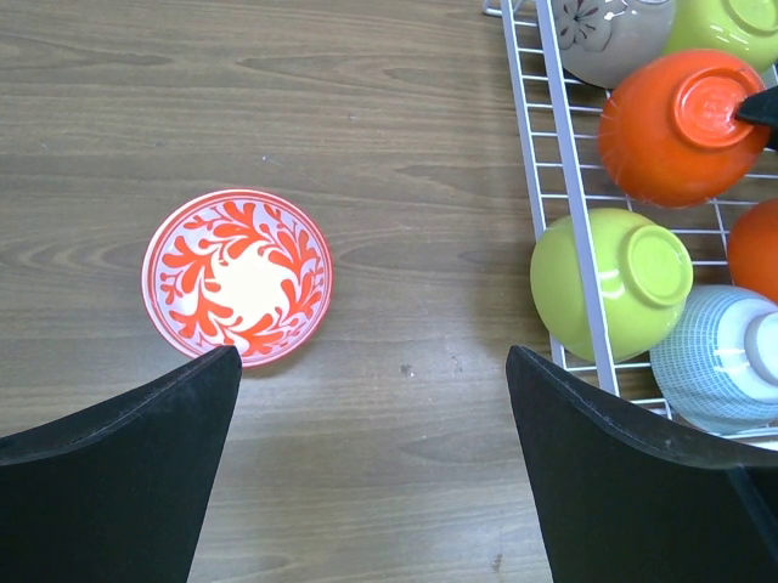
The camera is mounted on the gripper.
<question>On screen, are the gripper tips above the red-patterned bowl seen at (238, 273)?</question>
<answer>No.</answer>
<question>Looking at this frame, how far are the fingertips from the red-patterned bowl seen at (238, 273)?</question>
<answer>21.5 cm.</answer>
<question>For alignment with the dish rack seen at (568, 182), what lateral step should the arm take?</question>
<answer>11.9 cm right.</answer>
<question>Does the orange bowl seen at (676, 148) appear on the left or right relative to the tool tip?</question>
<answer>Right.</answer>
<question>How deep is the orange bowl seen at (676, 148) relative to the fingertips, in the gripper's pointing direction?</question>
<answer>18.9 cm.</answer>
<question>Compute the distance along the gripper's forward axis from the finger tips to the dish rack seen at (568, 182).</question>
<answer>16.9 cm.</answer>
